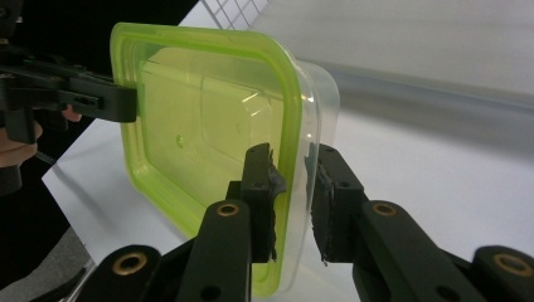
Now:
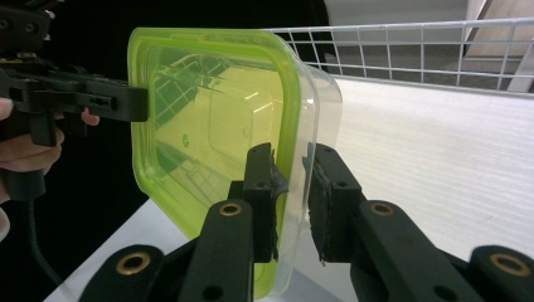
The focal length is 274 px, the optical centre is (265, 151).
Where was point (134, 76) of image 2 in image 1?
moved
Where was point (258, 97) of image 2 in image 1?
moved
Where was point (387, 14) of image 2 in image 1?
out of view
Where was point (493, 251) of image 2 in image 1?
on the gripper
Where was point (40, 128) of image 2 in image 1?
moved
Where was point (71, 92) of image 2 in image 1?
moved
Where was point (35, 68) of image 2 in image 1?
moved
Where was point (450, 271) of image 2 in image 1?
on the gripper
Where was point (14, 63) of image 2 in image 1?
out of view
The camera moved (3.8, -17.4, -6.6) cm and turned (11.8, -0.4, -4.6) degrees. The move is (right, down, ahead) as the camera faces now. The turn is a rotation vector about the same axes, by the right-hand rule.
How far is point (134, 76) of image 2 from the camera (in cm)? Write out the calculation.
In image 1: it moved, so can't triangulate
Estimated depth ~ 20.2 cm
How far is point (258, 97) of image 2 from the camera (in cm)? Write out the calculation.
In image 1: it moved, so can't triangulate
Estimated depth ~ 15.5 cm
